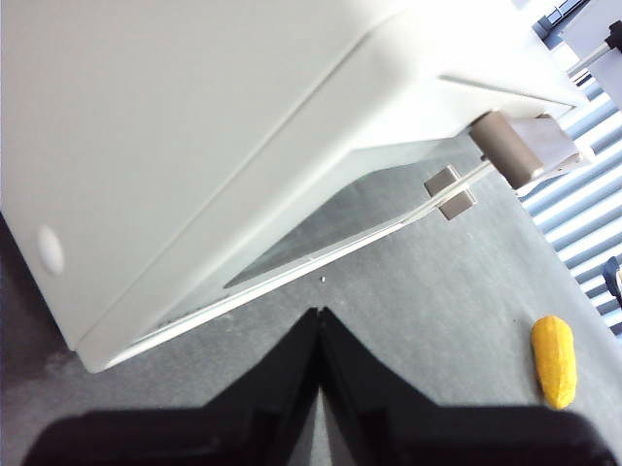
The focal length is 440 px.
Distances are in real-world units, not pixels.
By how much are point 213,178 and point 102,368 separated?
116 mm

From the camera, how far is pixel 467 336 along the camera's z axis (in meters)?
0.459

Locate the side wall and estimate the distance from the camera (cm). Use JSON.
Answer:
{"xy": [195, 116], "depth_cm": 11.5}

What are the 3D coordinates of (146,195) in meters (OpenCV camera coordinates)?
(-0.053, -0.012, 0.135)

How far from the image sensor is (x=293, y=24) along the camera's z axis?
93 mm

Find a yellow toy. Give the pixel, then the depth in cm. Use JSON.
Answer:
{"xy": [554, 362], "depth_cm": 50.2}

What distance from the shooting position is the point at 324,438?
0.895 feet

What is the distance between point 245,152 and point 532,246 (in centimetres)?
78.4

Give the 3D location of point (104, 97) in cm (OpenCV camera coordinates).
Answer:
(-6.6, -4.2, 13.6)

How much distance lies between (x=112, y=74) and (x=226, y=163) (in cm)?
5.1

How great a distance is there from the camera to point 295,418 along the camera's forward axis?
8.7 cm

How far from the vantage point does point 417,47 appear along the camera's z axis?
0.087m

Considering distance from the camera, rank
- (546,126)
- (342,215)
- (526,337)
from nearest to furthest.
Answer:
1. (546,126)
2. (342,215)
3. (526,337)

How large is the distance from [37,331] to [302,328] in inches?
5.98

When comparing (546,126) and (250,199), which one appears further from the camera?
(546,126)

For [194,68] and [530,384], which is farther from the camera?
[530,384]

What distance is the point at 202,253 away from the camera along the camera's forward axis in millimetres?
131

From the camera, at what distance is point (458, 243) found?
22.52 inches

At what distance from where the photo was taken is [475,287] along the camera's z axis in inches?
21.08
